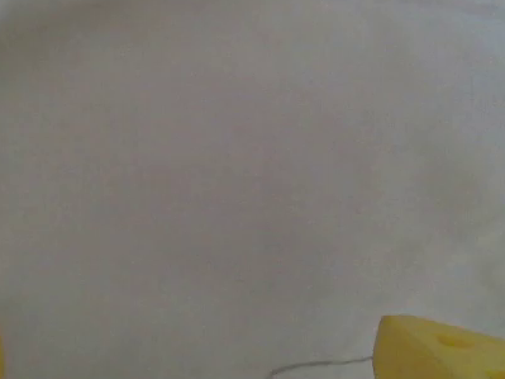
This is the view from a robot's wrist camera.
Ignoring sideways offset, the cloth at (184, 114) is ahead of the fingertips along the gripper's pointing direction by 3.4 centimetres.
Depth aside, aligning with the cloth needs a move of 0.1 centimetres left and 3.2 centimetres up.
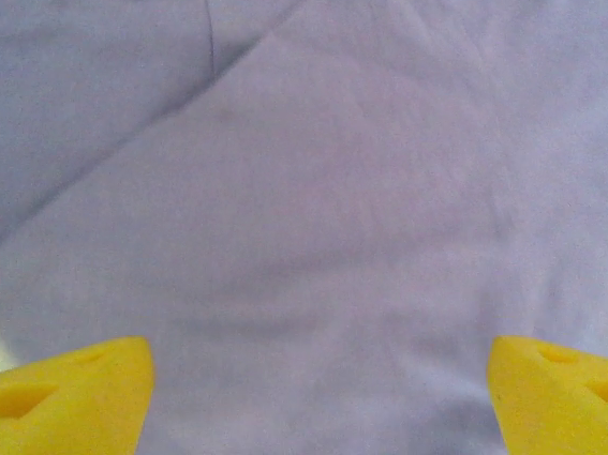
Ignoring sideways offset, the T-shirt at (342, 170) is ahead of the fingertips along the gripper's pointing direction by 7.9 centimetres.
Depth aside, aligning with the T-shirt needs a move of 0.9 centimetres right and 1.2 centimetres up.
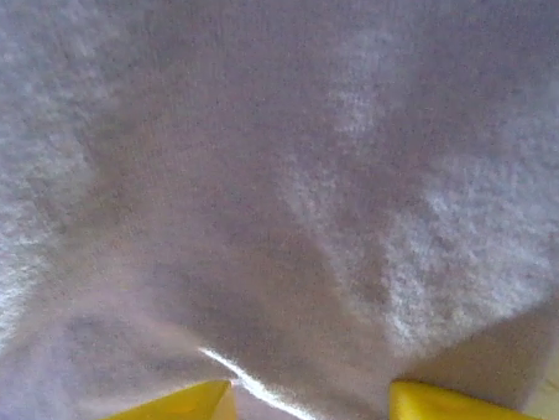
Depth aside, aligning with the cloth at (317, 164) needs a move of 0.0 centimetres right and 4.8 centimetres up.
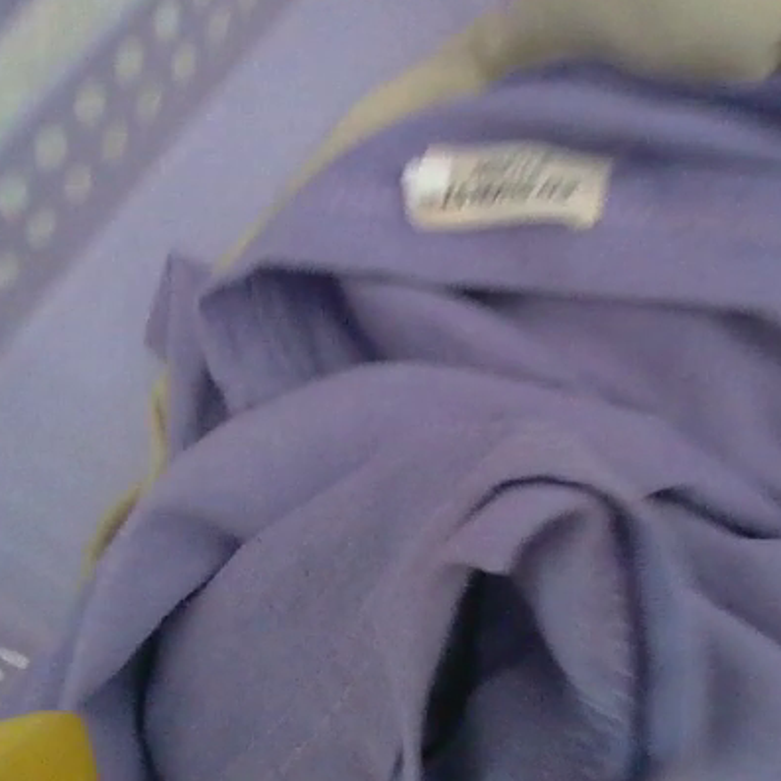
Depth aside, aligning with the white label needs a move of 0.8 centimetres right and 5.3 centimetres up.
